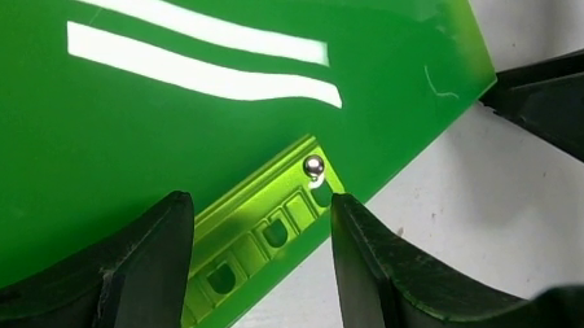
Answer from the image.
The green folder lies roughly seven centimetres from the fingertips.
